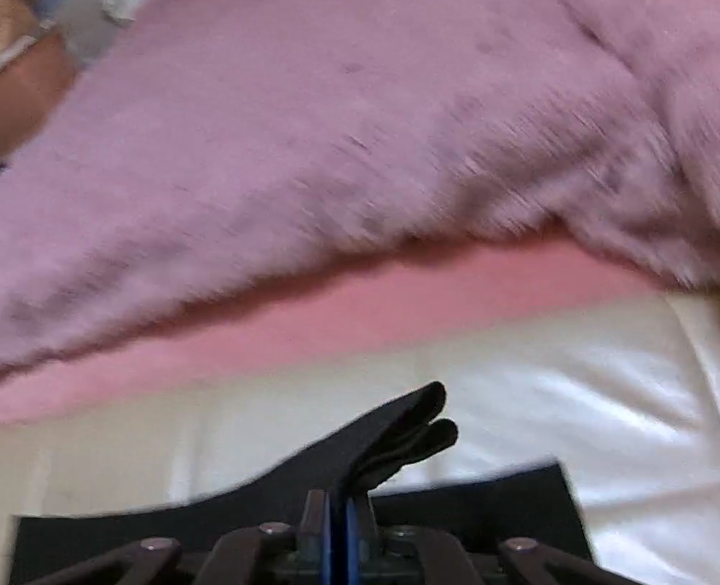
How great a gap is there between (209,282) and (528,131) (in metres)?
0.30

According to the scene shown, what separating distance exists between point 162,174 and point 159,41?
36.74 inches

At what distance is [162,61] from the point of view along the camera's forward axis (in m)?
1.12

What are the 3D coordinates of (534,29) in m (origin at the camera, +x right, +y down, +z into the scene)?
(0.227, -0.353, 0.628)

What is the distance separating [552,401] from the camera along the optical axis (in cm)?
34.9

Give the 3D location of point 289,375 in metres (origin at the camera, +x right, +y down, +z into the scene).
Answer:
(-0.060, 0.069, 0.451)

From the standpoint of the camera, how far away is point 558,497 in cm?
28.9

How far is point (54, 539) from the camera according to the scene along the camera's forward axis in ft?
1.29

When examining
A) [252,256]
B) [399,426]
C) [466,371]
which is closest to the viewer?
[399,426]

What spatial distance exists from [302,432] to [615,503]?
236 mm

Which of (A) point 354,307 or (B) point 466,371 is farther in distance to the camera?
(A) point 354,307

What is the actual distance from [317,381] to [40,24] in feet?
6.87

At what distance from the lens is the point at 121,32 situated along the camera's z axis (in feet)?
5.57

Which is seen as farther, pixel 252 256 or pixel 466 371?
pixel 252 256

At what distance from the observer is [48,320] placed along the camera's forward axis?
54.0 cm

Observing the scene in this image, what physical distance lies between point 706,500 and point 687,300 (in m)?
0.16

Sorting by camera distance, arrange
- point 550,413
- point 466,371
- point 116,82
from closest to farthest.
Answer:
1. point 550,413
2. point 466,371
3. point 116,82

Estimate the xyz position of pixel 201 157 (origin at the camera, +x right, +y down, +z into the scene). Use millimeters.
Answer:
(-189, -169, 626)

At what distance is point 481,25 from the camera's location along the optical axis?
67.9 cm

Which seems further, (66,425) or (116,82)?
(116,82)

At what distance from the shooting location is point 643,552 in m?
0.26

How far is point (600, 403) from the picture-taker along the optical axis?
33.5cm

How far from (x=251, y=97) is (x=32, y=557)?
0.63m
